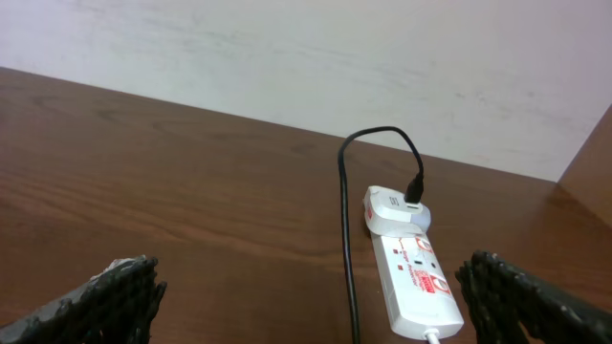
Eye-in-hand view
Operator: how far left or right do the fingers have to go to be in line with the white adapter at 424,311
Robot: Right 0.104 m
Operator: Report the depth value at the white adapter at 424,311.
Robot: ~0.267 m
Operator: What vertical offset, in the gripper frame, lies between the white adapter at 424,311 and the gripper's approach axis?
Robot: Down 0.151 m
